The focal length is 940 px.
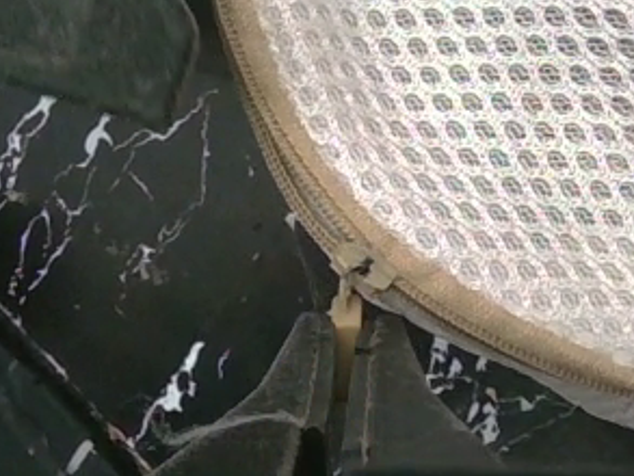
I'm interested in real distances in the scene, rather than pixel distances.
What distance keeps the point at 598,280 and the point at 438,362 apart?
15.1 cm

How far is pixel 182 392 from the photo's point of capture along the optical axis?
0.326 m

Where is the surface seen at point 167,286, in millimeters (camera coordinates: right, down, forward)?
(-52, 17, 339)

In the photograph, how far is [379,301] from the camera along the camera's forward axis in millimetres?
139

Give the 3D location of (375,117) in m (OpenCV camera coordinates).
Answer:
(0.009, -0.018, 0.141)

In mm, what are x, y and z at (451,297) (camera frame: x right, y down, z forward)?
(20, 9, 136)

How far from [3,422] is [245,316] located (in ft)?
0.372

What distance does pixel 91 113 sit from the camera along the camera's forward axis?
1.235ft

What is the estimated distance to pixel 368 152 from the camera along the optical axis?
5.52 inches

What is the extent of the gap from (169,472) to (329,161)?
0.209 ft

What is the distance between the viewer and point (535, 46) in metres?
0.137

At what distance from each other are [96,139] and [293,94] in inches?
9.60

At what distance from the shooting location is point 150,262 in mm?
345

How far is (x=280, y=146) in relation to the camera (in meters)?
0.142

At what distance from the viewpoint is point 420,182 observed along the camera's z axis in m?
0.140

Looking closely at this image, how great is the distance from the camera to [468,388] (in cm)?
27.6

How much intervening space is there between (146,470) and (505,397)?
0.132 metres

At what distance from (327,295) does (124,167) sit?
0.341 ft

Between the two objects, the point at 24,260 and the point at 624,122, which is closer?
the point at 624,122
